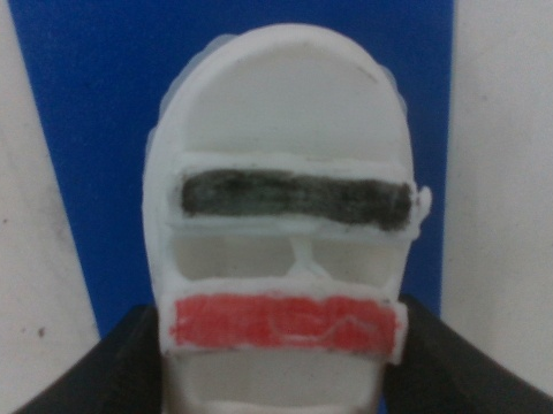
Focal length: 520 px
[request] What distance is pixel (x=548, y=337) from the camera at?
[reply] 6.7 in from the camera.
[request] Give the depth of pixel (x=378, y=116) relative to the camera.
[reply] 3.9 in or so.
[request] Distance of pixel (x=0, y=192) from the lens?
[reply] The depth is 5.1 in.
